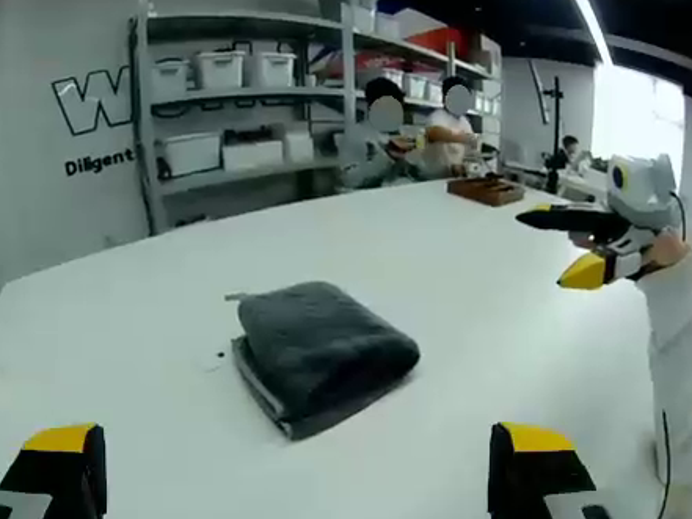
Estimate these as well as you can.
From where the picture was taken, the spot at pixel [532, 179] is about 193 cm away.
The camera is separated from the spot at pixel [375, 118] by 177 cm.
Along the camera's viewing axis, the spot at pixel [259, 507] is 23 cm out.
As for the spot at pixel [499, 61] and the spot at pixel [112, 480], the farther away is the spot at pixel [499, 61].
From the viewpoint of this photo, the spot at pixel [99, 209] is 197 cm away.
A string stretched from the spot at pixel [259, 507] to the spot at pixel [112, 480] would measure 16 cm.
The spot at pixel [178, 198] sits 232 cm from the camera.
